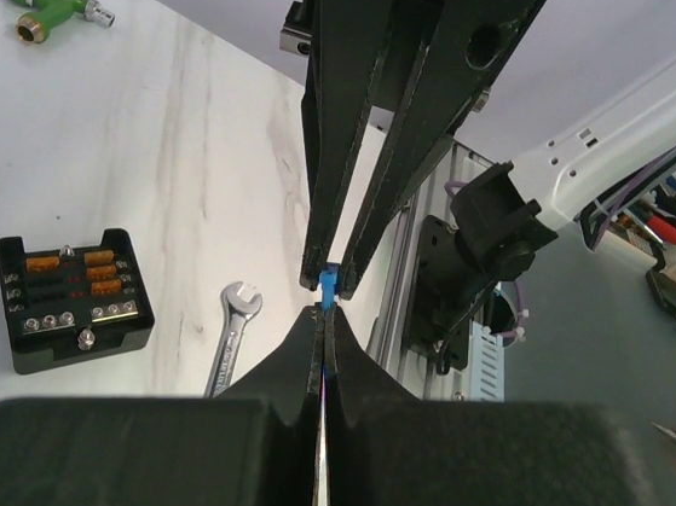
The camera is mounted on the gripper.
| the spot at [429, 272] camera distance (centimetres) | 51.0 |
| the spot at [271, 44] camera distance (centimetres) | 64.3 |
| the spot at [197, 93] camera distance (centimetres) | 53.7 |
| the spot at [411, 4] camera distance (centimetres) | 12.6 |
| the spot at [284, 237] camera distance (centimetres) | 46.7 |
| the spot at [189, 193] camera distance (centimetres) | 44.4 |
